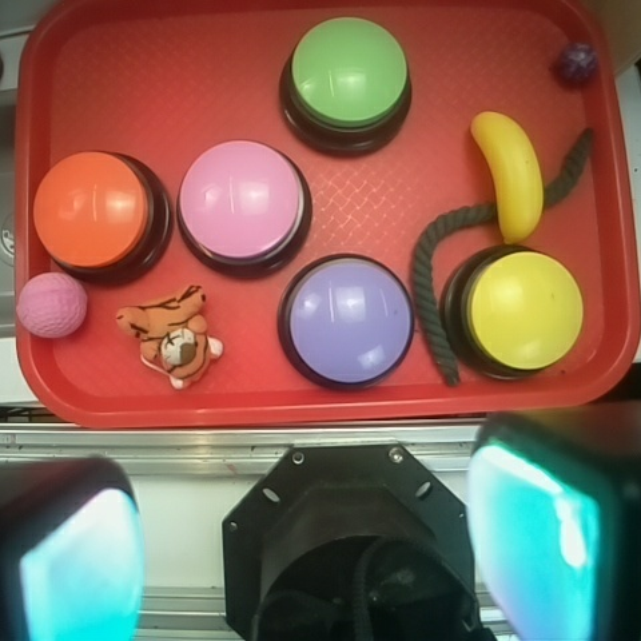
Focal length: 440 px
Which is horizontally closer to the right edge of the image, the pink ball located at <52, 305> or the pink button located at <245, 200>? The pink button.
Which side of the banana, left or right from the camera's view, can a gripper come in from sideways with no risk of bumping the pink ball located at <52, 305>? Right.
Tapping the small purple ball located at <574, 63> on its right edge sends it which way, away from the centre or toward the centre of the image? Toward the centre.
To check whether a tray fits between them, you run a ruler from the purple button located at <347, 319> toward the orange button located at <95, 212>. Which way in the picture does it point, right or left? Left.
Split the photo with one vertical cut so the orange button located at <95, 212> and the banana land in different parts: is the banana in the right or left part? Right.
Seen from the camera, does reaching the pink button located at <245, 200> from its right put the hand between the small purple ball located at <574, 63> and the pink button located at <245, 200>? Yes.
